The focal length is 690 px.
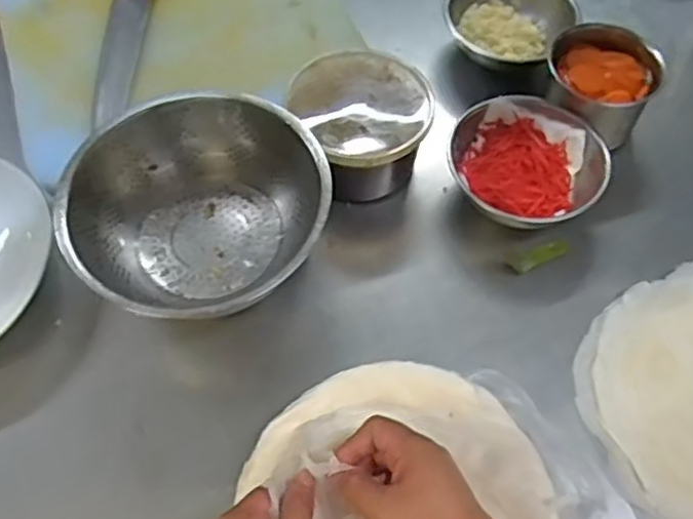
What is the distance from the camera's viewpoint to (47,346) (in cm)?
64.5

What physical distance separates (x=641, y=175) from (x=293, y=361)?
41.8cm

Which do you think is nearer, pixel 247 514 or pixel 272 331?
pixel 247 514

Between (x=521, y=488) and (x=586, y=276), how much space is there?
0.248m

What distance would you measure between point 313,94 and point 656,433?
0.446 m

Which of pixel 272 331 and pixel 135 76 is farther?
pixel 135 76

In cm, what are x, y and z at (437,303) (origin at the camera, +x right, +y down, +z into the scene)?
(8.9, 4.2, 66.7)

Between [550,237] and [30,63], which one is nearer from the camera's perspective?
[550,237]

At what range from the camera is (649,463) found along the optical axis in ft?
1.884

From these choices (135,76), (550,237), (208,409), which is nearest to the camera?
(208,409)

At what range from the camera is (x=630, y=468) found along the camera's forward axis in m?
0.576

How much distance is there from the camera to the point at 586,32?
726mm

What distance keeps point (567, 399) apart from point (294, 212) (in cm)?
30.3

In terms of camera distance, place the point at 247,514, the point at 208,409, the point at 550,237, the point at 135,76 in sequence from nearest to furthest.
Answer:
the point at 247,514 < the point at 208,409 < the point at 550,237 < the point at 135,76

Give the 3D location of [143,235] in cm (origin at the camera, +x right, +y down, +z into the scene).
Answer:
(-19.4, -2.3, 66.4)

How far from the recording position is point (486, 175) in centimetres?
70.9

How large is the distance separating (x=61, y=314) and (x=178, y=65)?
0.990 ft

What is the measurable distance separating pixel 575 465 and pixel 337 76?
430 mm

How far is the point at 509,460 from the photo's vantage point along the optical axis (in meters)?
0.536

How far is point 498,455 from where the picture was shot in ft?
1.761

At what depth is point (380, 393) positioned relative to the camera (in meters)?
0.568

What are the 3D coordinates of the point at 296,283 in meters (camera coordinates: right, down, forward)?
(-0.049, 0.024, 0.683)

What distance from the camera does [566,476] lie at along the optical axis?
548 millimetres
